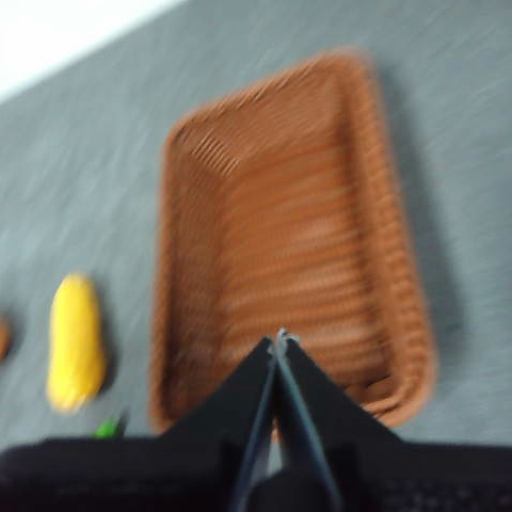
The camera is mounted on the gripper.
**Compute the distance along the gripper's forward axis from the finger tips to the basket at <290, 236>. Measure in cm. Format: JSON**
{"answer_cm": 25.9}

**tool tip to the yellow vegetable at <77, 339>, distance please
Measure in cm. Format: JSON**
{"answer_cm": 35.6}

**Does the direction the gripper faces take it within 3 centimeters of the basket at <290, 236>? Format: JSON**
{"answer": false}

